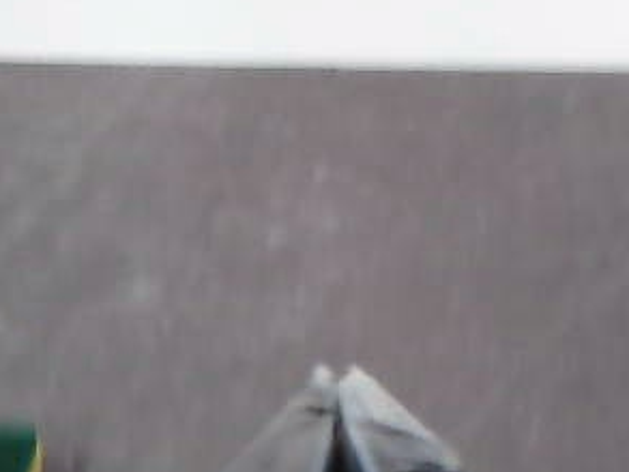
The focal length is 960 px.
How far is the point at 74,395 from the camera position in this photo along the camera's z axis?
0.455 metres

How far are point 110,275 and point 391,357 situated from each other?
0.560ft

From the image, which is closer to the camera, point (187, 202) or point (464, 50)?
point (187, 202)

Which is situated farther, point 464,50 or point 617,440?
point 464,50

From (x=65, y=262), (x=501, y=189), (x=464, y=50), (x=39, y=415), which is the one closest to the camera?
(x=39, y=415)

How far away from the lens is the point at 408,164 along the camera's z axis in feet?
2.090

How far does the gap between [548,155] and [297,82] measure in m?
0.223

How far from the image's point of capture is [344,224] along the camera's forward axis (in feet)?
1.885

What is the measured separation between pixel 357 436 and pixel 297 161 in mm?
542

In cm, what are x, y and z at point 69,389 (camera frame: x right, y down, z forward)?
(-11.4, 7.2, 45.8)

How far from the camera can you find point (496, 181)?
61.4 cm

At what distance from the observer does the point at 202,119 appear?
0.712 meters

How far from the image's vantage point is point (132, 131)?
0.697 metres

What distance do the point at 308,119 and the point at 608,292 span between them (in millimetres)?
280

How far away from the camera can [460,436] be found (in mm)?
420

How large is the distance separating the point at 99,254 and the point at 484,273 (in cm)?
21.8

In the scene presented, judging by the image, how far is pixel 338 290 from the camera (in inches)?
20.40

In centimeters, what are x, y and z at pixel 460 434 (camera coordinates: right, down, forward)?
(6.3, 8.6, 42.1)

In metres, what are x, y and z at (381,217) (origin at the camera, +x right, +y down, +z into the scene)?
(0.040, -0.011, 0.580)

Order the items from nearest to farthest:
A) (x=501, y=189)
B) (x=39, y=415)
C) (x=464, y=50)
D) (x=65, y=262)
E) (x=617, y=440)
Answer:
(x=617, y=440)
(x=39, y=415)
(x=65, y=262)
(x=501, y=189)
(x=464, y=50)

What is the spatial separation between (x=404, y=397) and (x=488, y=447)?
0.047m

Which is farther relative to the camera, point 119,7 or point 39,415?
point 119,7

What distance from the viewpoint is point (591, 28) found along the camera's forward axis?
76.2cm
